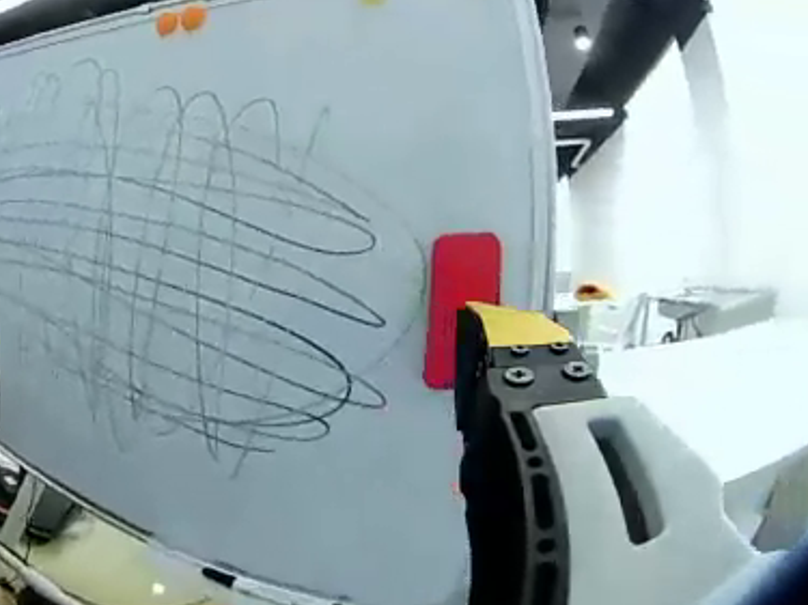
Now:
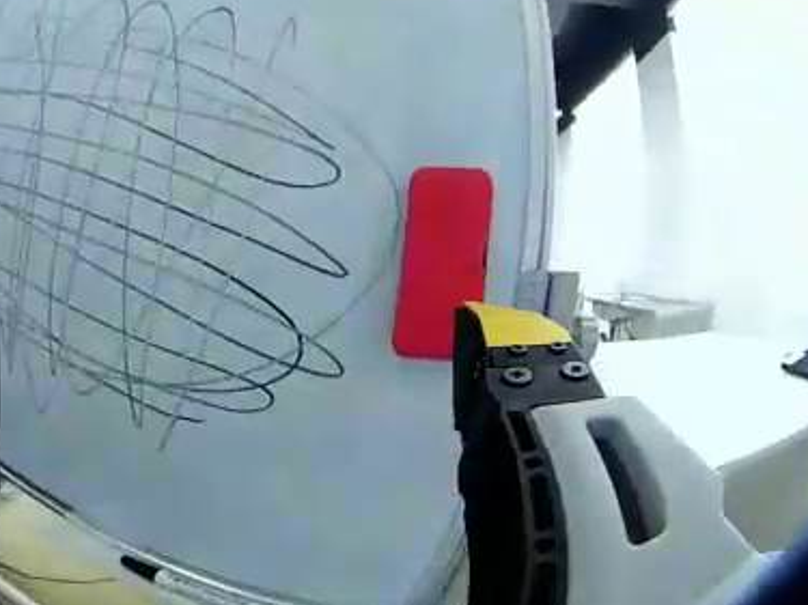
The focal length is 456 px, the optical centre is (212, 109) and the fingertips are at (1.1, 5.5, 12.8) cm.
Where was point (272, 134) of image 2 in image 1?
[316, 210]
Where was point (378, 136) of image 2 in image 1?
[405, 208]
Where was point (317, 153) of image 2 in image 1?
[355, 225]
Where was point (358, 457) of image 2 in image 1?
[403, 475]
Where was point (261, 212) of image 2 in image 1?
[311, 276]
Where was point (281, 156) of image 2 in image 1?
[324, 228]
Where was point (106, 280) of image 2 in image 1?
[181, 339]
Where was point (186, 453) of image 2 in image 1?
[256, 479]
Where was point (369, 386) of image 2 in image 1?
[407, 414]
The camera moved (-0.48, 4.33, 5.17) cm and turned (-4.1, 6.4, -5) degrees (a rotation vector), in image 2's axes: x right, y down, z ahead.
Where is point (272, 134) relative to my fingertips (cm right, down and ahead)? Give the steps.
In image 1: (316, 210)
Lens distortion: too large to triangulate
Depth ≈ 30.5 cm
Right of the camera = (x - centre x) · depth / focal length = (272 - 212) · 30.5 / 456 = 4.0 cm
Down from the camera = (y - centre y) · depth / focal length = (134 - 109) · 30.5 / 456 = 1.7 cm
Offset = (right, down, depth) - fingertips = (4.0, 1.7, 30.5) - (1.1, 5.5, 12.8) = (2.9, -3.8, 17.7) cm
If I closed now, would that point be between the fingertips? no
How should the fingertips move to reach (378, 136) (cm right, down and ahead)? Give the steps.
In image 1: (405, 208)
Lens distortion: too large to triangulate
Depth ≈ 27.4 cm
Right of the camera ≈ 10.5 cm
Down from the camera ≈ 1.7 cm
Offset = (right, down, depth) - fingertips = (10.5, 1.7, 27.4) - (1.1, 5.5, 12.8) = (9.4, -3.8, 14.6) cm
If I closed now, would that point be between the fingertips? no
